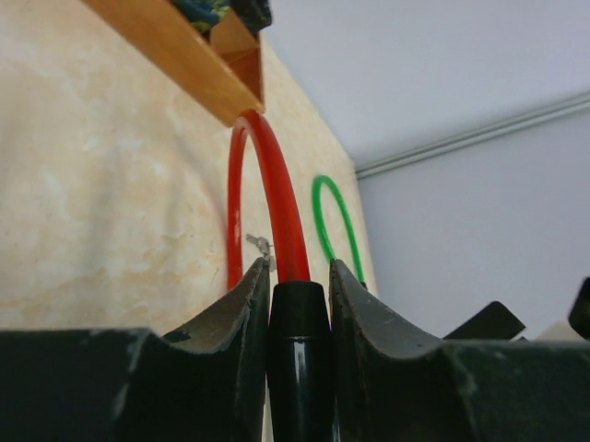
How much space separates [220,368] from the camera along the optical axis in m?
0.05

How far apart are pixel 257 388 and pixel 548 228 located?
859 mm

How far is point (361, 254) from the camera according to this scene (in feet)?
2.60

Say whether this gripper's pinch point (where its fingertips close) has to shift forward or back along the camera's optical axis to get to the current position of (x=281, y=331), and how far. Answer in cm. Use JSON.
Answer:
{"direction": "back", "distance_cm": 3.0}

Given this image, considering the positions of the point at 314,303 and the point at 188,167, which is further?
the point at 188,167

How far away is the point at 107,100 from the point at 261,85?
0.17 metres

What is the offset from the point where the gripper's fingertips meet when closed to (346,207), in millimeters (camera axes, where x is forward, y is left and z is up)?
(579, -92, 47)

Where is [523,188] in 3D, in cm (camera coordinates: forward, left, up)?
(80.7, -50.5, 7.5)

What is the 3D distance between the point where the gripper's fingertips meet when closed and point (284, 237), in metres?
0.02

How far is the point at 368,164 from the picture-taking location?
0.98 meters

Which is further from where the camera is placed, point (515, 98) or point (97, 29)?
point (515, 98)

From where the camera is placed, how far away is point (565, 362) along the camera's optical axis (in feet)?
0.11

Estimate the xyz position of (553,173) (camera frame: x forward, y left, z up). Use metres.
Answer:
(0.788, -0.561, 0.106)

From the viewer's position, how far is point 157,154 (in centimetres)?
27.8

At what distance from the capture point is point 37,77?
20.4 centimetres

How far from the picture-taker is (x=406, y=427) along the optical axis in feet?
0.16

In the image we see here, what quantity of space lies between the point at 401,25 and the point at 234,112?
376 mm

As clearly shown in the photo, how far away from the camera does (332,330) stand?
11.3cm

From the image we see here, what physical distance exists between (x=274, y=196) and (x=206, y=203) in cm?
18.2

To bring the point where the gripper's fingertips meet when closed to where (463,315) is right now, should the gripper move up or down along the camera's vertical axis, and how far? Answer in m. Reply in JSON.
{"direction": "down", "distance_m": 0.185}

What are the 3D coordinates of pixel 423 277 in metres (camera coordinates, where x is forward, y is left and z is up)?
(0.842, -0.290, -0.132)

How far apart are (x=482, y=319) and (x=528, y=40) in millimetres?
626

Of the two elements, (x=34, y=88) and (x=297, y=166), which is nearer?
(x=34, y=88)

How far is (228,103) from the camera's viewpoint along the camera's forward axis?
35.2 cm

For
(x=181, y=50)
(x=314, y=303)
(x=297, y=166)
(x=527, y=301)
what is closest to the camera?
(x=314, y=303)

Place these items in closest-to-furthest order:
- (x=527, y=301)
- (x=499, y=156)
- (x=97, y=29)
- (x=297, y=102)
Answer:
1. (x=97, y=29)
2. (x=297, y=102)
3. (x=527, y=301)
4. (x=499, y=156)

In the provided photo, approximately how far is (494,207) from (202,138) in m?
0.72
